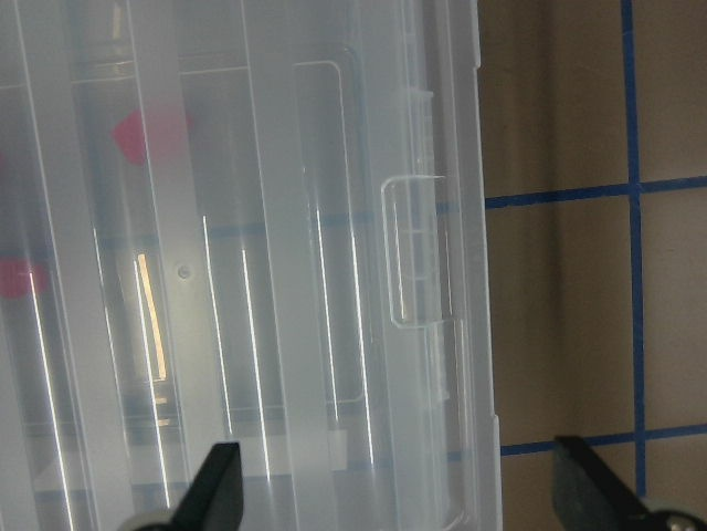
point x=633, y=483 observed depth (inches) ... 19.8
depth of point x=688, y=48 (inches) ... 17.7
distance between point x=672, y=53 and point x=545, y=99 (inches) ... 4.7
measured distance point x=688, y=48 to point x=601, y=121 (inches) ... 3.9
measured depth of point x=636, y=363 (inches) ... 19.2
